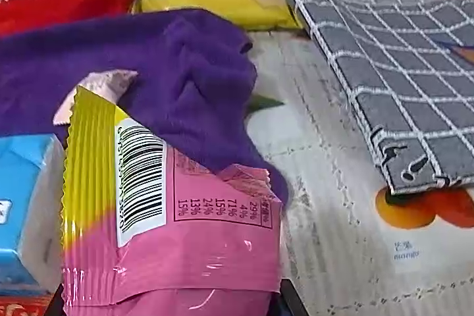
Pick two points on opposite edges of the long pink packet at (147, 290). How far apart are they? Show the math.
Physical size ~ 5.2 cm
Endpoints: (63, 285), (269, 298)
Apparent size = sqrt((269 - 63)**2 + (298 - 285)**2) = 206 px
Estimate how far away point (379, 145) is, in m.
0.239
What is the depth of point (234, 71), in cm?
28.1
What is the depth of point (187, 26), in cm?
33.8
